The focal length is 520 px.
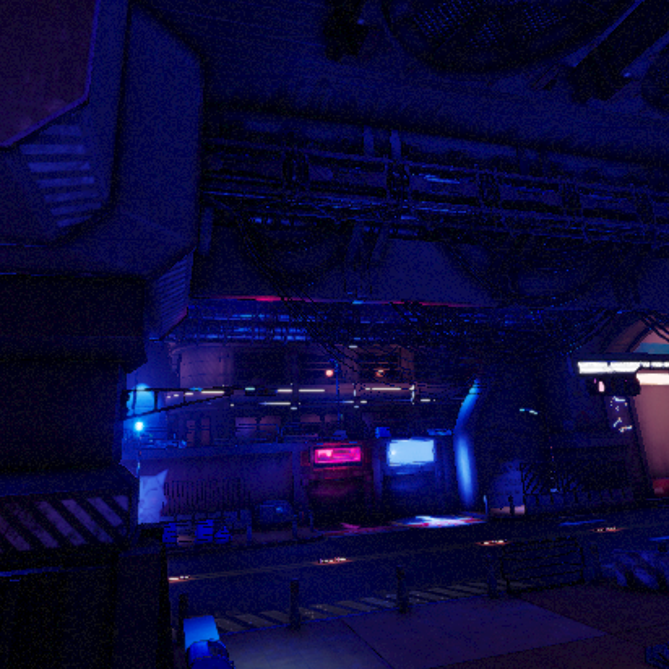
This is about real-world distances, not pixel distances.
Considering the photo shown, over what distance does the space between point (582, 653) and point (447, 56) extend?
40.5ft

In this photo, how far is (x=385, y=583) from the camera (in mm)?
18218

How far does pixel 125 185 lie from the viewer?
8.82 m

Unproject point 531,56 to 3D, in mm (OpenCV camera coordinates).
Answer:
(4185, -5933, 10444)

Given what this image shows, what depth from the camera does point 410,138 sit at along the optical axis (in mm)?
14319

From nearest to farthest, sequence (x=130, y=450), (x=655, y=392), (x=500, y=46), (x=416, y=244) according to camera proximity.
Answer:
(x=500, y=46) < (x=416, y=244) < (x=130, y=450) < (x=655, y=392)

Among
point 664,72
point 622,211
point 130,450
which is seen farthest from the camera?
point 130,450

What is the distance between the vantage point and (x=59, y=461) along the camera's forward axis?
30.9 ft

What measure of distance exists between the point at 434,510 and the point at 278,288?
87.8 feet

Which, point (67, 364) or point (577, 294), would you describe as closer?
point (67, 364)

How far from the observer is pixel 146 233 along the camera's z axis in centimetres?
927

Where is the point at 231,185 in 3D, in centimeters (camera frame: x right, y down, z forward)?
(-220, -322, 1083)

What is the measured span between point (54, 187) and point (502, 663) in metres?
11.6

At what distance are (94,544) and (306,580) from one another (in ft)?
39.0

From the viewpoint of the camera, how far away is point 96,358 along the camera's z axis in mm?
9881

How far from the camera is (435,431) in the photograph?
122 feet

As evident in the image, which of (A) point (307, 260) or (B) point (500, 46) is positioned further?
(A) point (307, 260)

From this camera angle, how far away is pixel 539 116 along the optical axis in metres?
14.0

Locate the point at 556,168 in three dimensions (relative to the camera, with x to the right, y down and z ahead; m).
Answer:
(6.96, -5.29, 15.85)

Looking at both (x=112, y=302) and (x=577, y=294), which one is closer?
(x=112, y=302)

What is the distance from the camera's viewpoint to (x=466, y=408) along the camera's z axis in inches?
1426

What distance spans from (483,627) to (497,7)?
1337 centimetres

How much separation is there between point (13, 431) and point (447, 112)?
12.4 meters
